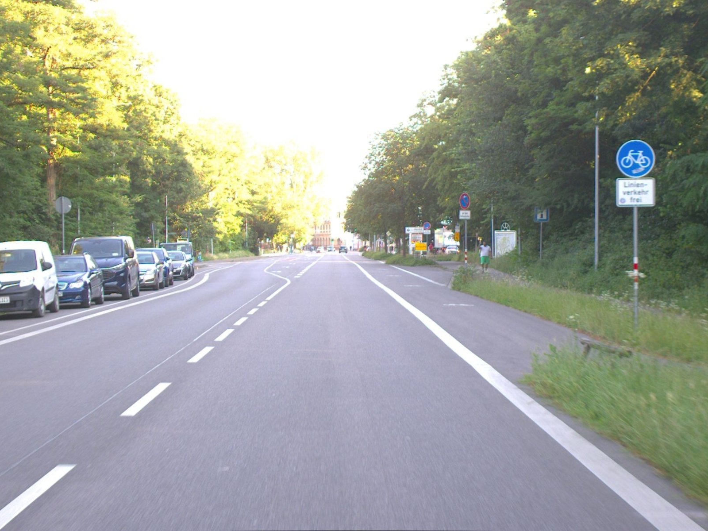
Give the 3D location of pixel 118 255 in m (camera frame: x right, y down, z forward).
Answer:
(-7.14, -0.31, 45.97)

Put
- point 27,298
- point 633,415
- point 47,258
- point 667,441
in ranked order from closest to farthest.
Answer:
point 667,441 → point 633,415 → point 27,298 → point 47,258

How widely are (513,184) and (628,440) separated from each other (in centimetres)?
5916

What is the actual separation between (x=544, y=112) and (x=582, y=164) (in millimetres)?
5350

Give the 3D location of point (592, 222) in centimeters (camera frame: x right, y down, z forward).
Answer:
(982, -175, 6234)

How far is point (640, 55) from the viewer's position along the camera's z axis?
39600 mm

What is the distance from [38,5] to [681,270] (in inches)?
1162

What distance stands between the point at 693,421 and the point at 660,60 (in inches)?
1182

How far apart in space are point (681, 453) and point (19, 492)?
4.23m

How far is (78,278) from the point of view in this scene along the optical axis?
39.5 metres

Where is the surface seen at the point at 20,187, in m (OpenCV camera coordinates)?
(-14.65, -3.39, 66.51)

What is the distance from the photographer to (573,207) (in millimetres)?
63327

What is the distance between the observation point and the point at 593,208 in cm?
6282

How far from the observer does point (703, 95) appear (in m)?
39.9

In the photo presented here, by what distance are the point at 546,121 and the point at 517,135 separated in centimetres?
658

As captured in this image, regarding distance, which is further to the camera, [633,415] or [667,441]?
[633,415]

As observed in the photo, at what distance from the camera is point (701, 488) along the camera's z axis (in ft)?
29.7

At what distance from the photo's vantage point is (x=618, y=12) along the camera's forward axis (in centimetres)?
4119

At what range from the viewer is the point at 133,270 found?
45806mm

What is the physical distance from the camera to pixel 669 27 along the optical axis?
4285cm

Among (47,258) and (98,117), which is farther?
(98,117)

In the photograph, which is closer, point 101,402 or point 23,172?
point 101,402

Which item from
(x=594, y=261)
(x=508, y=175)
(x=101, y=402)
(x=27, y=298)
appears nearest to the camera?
(x=101, y=402)
